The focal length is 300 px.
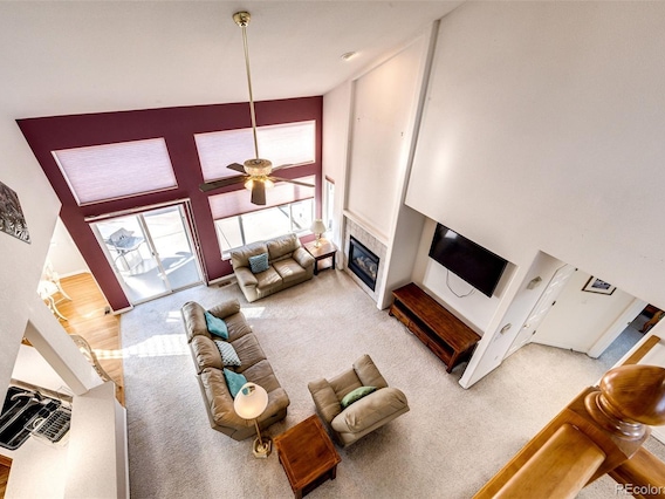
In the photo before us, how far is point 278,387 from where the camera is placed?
13.4 feet

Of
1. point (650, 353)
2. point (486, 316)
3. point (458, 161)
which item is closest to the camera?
point (650, 353)

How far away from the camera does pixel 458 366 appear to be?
485 centimetres

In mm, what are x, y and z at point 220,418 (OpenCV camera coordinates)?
(-1270, 1904, 3314)

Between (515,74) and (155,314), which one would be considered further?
(155,314)

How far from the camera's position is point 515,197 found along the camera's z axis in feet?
10.4

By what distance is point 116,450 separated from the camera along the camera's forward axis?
123 inches

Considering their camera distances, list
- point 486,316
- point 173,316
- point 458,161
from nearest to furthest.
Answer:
point 458,161
point 486,316
point 173,316

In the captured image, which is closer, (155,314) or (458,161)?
(458,161)

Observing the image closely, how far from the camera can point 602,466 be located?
31.6 inches

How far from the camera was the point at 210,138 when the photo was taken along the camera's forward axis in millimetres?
4969

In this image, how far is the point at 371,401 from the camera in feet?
11.3

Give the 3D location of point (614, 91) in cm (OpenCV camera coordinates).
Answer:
(207, -117, 235)

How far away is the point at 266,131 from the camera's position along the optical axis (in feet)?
18.0

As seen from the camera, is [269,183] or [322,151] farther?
[322,151]

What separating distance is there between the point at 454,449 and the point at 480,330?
5.38 ft

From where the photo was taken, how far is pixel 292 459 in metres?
3.23

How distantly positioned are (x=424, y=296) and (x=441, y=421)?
1.87 metres

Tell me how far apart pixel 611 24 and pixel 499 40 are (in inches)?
32.7

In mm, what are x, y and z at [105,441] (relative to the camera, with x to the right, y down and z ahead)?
(-2450, 2063, 3101)

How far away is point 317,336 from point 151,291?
3589mm

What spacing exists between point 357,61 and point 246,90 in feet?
5.39

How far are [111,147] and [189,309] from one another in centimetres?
267
